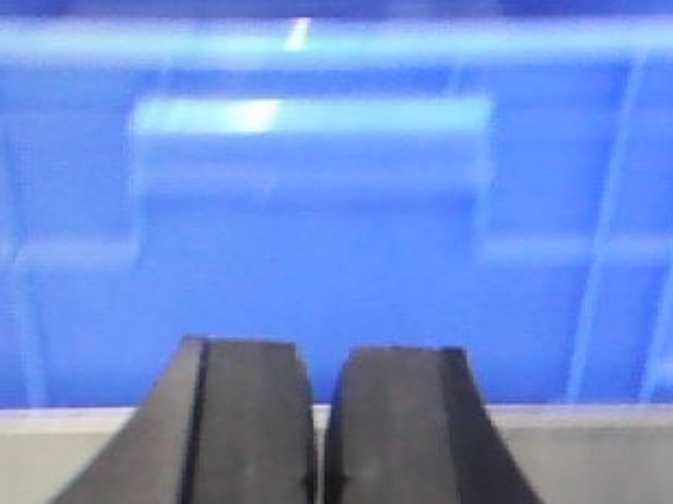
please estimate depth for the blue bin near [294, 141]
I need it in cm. 31.6 centimeters
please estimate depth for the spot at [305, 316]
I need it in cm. 36.0 centimeters
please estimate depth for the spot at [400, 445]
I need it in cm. 10.0 centimeters
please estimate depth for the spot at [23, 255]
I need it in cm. 34.9 centimeters
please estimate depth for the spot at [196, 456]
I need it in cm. 9.9 centimeters
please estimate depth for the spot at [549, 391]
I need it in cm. 39.9 centimeters
